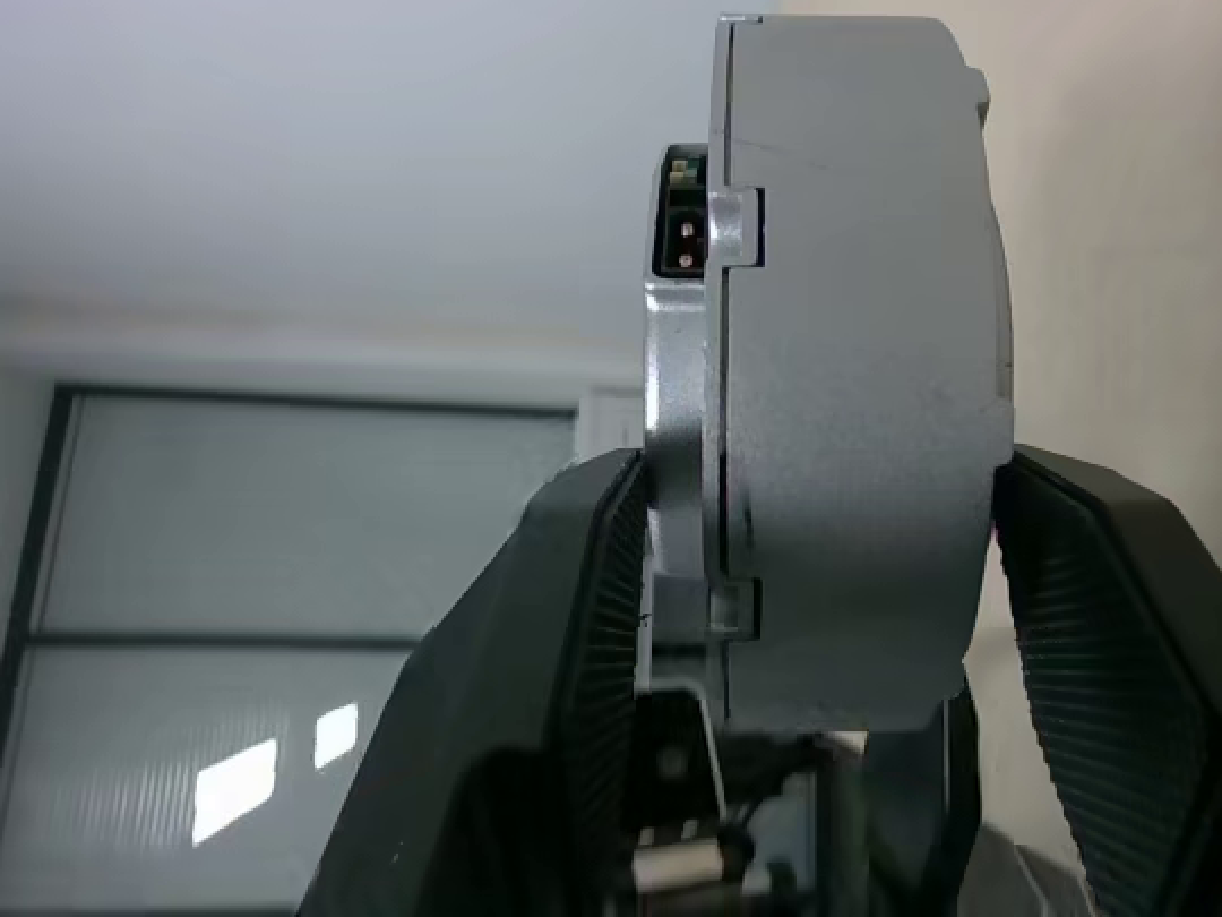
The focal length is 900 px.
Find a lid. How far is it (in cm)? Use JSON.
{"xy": [870, 352], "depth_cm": 9.1}
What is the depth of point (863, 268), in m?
0.09
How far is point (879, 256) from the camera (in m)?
0.09
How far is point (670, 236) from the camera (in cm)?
10.5
